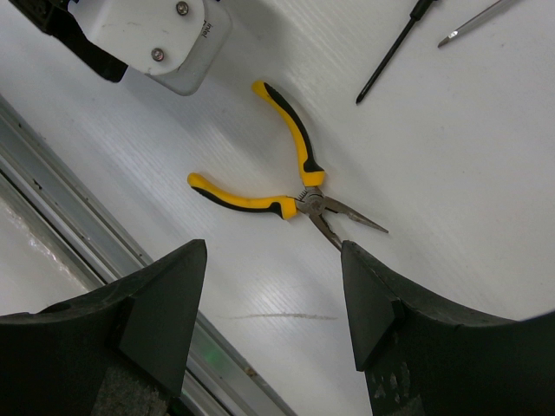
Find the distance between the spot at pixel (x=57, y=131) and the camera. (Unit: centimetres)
About 29.5 centimetres.

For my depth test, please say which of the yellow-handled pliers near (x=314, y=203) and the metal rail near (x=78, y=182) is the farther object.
The metal rail is farther.

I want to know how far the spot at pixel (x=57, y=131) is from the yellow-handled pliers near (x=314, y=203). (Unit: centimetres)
Around 23.3 centimetres, point to point.

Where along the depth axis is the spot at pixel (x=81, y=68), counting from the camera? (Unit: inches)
About 11.2 inches.

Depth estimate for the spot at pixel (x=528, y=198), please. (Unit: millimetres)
Roughly 253 millimetres.

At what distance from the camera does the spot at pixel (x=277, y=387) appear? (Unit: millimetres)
I'd say 298 millimetres.

